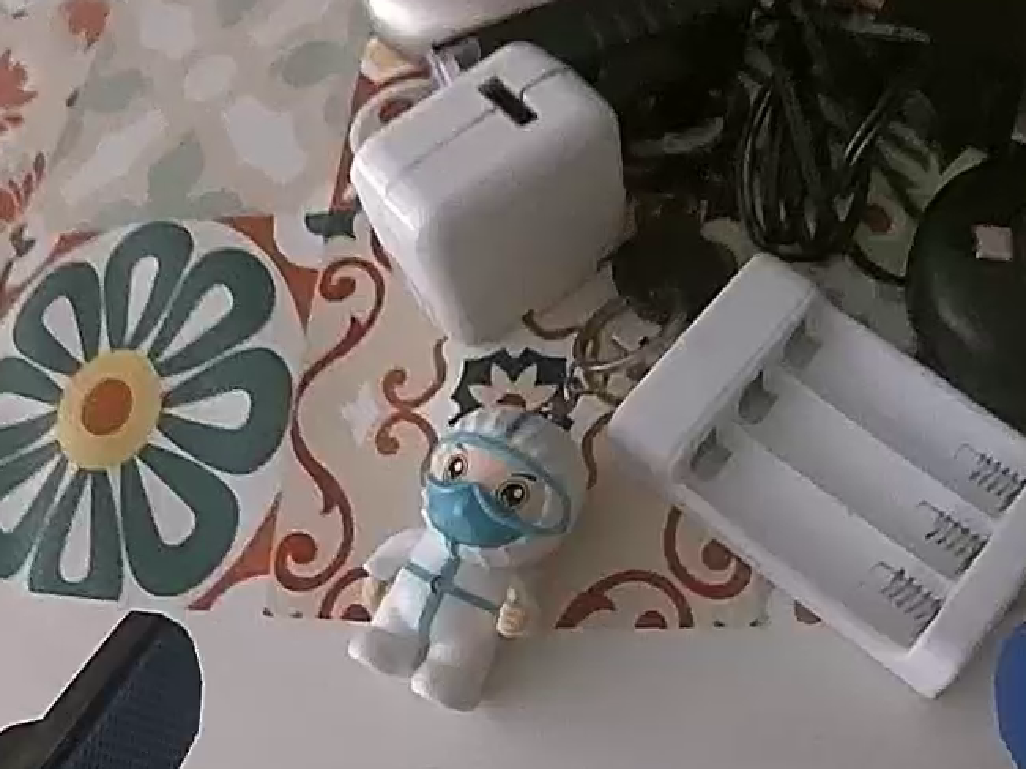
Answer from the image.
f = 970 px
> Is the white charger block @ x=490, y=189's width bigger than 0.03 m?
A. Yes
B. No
A
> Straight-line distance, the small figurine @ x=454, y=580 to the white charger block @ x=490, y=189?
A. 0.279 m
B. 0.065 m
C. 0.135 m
B
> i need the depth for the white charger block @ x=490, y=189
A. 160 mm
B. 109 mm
A
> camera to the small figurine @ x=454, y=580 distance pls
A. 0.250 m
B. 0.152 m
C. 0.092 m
B
